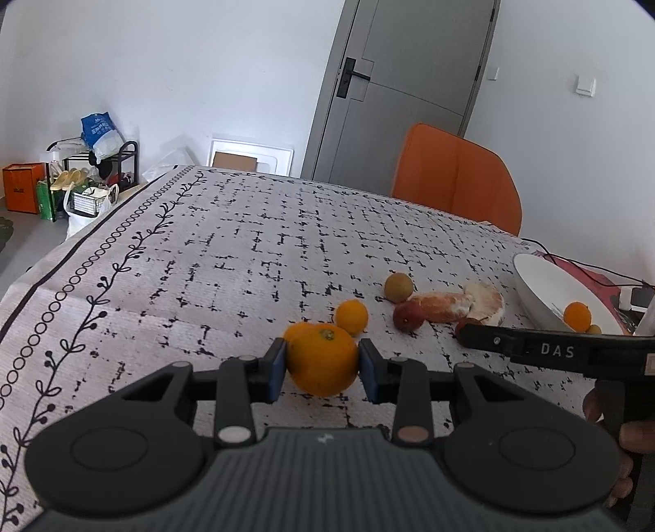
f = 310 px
When the spot at pixel (x=376, y=396) and the red fruit at (x=408, y=316) are compared by camera distance, the farther is the red fruit at (x=408, y=316).
In camera coordinates, the spot at pixel (x=372, y=283) has a depth of 0.27 m.
distance from the red fruit at (x=408, y=316) to the patterned worktop at (x=229, y=262) is roughly 0.15 m
The distance from the camera to the spot at pixel (x=462, y=166) is 0.79 m.
The extra depth of the spot at pixel (x=459, y=173) over the patterned worktop at (x=229, y=262) is 0.55 m.
